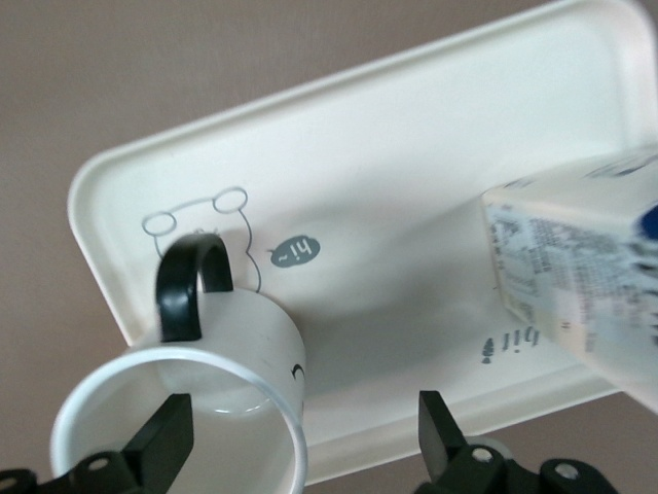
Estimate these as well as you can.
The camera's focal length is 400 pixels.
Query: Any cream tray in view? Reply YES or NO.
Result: YES.
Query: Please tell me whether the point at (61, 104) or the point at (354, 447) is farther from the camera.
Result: The point at (354, 447).
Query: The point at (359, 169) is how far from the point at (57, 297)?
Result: 18.2 centimeters.
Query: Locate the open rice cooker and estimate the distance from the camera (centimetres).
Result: I don't see the open rice cooker anywhere in the frame.
